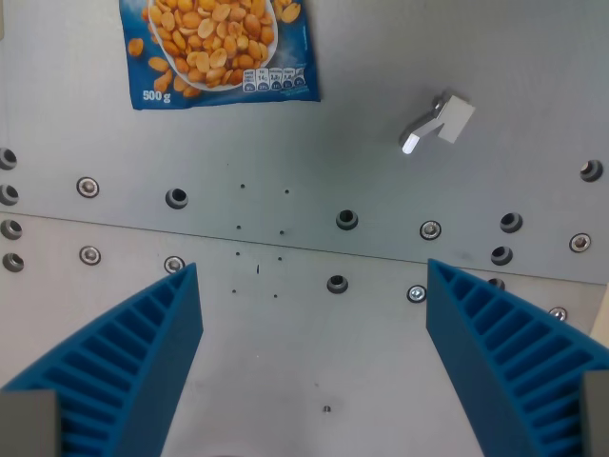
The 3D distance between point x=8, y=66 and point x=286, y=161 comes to 6.9 inches.
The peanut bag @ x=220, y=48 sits 13.3 inches from the camera.
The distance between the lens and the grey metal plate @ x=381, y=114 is 14.1 inches.
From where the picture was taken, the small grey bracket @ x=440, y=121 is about 13.9 inches away.
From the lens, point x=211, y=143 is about 14.4 inches away.
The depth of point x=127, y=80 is 13.7 inches.
